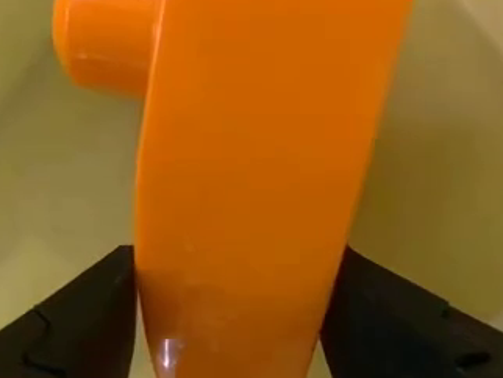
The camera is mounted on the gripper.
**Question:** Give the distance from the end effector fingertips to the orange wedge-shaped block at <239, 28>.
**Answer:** Looks like 5.5 cm.

